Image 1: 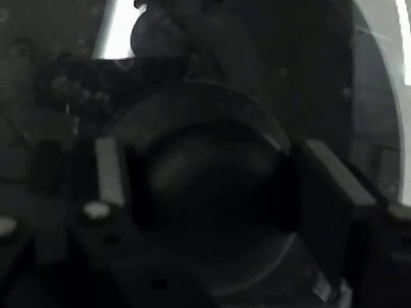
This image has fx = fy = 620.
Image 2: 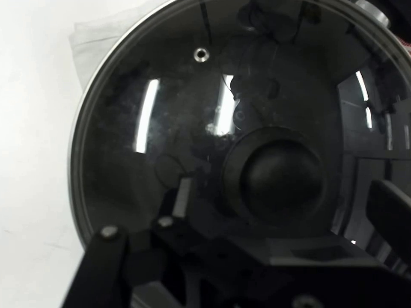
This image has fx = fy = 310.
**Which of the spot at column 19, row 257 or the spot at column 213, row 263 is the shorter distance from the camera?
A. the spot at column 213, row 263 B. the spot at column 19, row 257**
A.

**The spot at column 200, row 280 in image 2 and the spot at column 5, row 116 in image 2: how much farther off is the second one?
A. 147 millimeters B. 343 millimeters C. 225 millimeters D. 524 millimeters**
C.

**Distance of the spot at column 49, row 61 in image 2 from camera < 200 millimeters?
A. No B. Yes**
A.

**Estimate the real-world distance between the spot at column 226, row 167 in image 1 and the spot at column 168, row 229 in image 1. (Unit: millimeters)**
22 millimeters

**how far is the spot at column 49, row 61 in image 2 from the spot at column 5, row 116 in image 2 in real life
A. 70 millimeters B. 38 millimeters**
A.

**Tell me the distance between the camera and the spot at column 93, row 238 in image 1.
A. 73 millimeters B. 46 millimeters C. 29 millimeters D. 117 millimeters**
D.

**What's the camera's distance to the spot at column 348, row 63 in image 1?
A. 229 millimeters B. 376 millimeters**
A.

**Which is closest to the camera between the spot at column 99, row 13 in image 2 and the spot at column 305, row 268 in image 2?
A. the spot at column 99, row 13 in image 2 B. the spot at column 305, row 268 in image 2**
B.

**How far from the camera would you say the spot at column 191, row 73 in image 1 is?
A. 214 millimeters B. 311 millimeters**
A.

